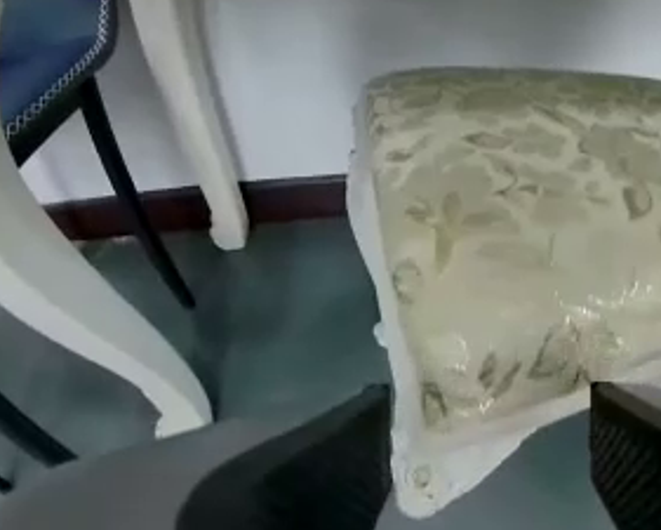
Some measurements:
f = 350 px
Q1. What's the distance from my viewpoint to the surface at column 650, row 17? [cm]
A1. I'd estimate 35.2 centimetres.

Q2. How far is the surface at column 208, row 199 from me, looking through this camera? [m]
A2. About 0.625 metres.

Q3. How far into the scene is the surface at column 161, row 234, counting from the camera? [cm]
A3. That's 78.2 centimetres.

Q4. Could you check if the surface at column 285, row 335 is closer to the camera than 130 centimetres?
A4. yep

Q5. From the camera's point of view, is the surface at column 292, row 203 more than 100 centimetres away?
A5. nope

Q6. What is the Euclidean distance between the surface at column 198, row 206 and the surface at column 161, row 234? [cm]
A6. Around 12.6 centimetres.

